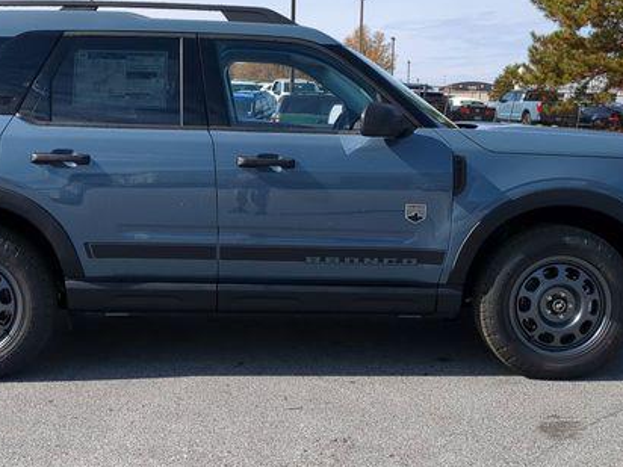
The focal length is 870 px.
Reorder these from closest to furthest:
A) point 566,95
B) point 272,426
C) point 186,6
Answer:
point 272,426, point 186,6, point 566,95

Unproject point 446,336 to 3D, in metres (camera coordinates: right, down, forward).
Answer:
(0.86, 0.65, 5.66)

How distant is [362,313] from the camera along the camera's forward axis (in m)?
4.66

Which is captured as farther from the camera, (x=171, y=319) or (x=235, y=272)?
(x=171, y=319)

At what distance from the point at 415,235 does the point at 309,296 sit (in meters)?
0.64

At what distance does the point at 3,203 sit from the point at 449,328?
118 inches

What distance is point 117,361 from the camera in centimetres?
498

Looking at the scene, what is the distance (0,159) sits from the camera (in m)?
4.40

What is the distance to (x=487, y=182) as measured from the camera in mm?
4583

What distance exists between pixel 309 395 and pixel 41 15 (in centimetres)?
248

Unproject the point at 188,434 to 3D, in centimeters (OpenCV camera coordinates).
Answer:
(-56, 90, 395)

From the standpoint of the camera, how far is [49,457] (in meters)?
3.66

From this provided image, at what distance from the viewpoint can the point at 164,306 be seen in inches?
182

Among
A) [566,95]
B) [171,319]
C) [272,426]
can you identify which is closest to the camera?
[272,426]

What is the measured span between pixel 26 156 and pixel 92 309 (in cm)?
88

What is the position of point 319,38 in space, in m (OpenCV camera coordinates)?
(0.05, -1.07, 4.71)

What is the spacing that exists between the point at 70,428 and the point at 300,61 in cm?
223

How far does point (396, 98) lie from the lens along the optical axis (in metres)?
4.71

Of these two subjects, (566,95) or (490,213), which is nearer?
(490,213)

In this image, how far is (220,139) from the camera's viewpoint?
4.50m

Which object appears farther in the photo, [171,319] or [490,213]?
[171,319]

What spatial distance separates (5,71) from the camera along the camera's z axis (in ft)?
14.8

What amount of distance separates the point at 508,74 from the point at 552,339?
24.6 metres
